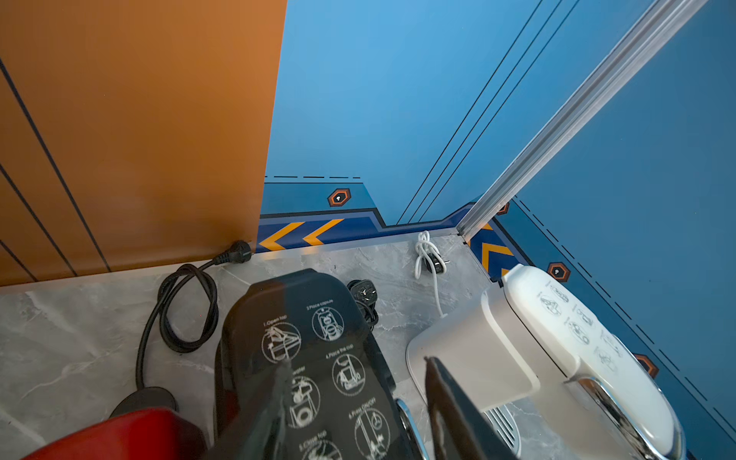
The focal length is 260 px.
How far does the TCP still need to travel forward to reach the level of the white coffee machine at (538,358)? 12.5 centimetres
left or right of the gripper, the white coffee machine at (538,358)? right
